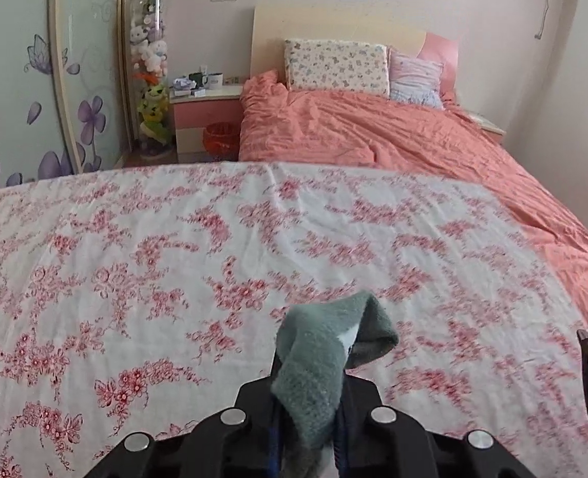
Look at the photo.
The estimated depth of the nightstand located at (206,111) from the camera is 1.72 m.
The coral duvet located at (387,143) lies at roughly 1.23 m from the camera.
The flowered sheet located at (103,271) has a depth from the camera of 0.23 m.
For the spot at (313,5) versus the grey-green sock located at (325,353), closer to the camera is the grey-green sock located at (325,353).
In this image, the depth of the spot at (256,64) is roughly 1.82 m.
Ranking the spot at (375,145) and the spot at (522,409) by depth, the farther comes out as the spot at (375,145).
As the crow flies, the flowered sheet located at (103,271) to the nightstand located at (206,111) is 1.71 m.
Between the spot at (493,166) and the spot at (363,345), the object deeper in the scene is the spot at (493,166).
